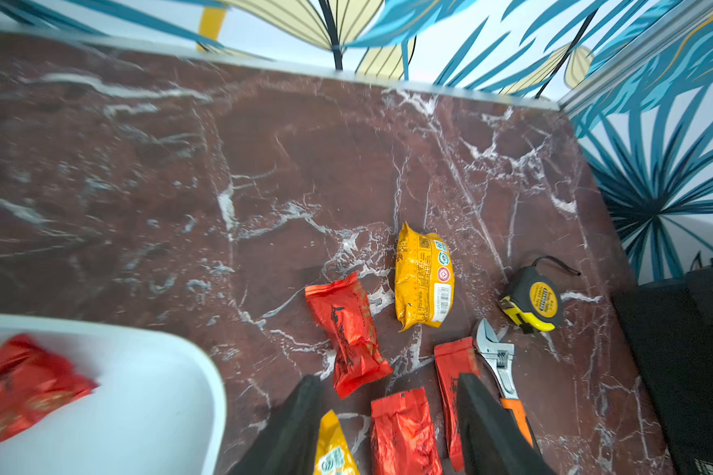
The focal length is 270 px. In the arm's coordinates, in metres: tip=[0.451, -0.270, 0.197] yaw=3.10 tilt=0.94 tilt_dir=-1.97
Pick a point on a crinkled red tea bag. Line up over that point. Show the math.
Crinkled red tea bag: at (455, 354)
Spot straight below the gripper: (303, 363)
Offset right in the image ≈ 0.158 m
Offset up in the image ≈ 0.006 m
Image right, in the arm's axes = (cos(yaw), sin(yaw)) = (cos(3.10), sin(3.10)) = (-0.999, 0.042)
Image up, in the arm's axes = (-sin(yaw), cos(yaw)) = (-0.042, -0.999)
Move = offset right × image right + offset up × image up = 0.158 × (-0.999, 0.042) + 0.006 × (-0.042, -0.999) = (-0.158, 0.001) m
New position = tip + move = (0.451, -0.270) + (-0.158, 0.001) = (0.293, -0.269) m
Length of the move = √((-0.158)² + 0.001²) = 0.158 m
Lined up already (within 0.02 m)? 0.158 ≥ 0.02, so no
